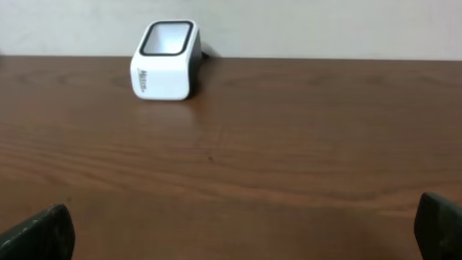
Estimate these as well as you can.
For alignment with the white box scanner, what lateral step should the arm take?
9.9 cm left
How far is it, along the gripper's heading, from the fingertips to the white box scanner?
39.6 cm
